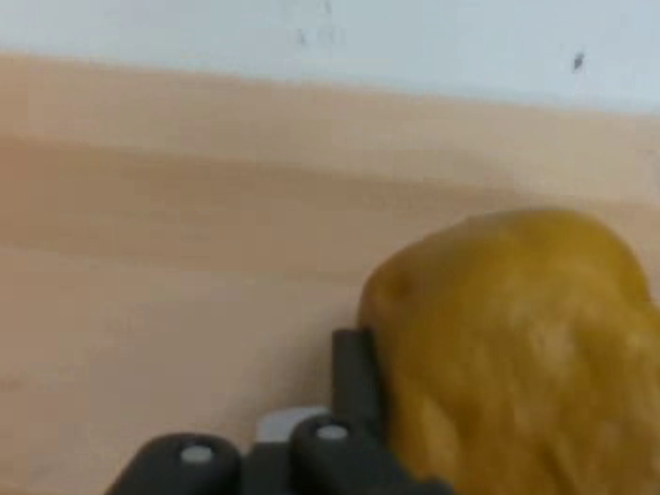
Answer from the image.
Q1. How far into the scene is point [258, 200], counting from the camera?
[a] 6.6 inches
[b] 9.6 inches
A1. b

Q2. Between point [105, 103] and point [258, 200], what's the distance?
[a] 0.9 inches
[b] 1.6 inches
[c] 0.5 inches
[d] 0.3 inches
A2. b

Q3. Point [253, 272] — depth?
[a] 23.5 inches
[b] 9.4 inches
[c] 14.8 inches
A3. b

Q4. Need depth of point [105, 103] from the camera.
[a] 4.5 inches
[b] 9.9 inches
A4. b

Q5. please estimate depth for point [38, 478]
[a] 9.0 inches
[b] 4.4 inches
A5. a

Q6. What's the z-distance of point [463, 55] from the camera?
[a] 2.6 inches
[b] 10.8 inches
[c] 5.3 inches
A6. b

